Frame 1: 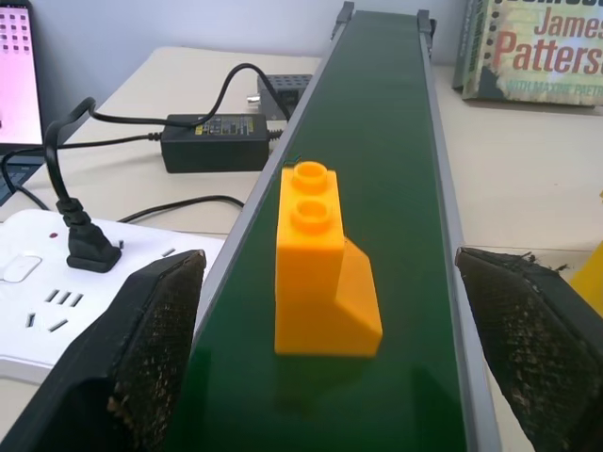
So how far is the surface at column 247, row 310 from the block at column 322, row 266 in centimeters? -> Roughly 4.5 centimeters
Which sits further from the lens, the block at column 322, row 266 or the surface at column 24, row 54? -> The surface at column 24, row 54
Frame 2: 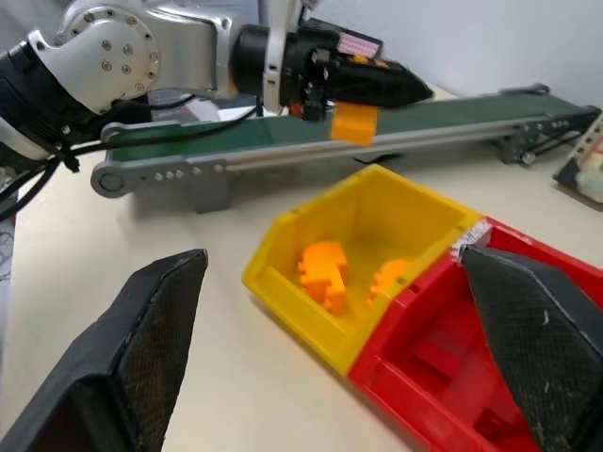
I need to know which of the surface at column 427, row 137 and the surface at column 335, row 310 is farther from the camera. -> The surface at column 427, row 137
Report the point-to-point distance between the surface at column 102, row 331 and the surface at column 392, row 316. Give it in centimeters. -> Roughly 18.9 centimeters
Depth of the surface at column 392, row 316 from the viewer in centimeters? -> Roughly 22.5 centimeters
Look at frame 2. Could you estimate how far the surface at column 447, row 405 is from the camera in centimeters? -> Roughly 24.0 centimeters
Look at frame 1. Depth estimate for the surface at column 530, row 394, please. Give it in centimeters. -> Roughly 7.0 centimeters
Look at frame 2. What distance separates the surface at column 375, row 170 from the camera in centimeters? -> Roughly 35.9 centimeters
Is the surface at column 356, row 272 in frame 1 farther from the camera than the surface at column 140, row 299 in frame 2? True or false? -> True
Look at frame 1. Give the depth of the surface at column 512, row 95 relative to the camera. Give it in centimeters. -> Roughly 43.3 centimeters
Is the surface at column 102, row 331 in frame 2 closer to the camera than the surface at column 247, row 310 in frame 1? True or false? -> True
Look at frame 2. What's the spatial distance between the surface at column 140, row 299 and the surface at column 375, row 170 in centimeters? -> Roughly 31.5 centimeters
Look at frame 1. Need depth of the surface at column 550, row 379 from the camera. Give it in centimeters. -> Roughly 6.5 centimeters
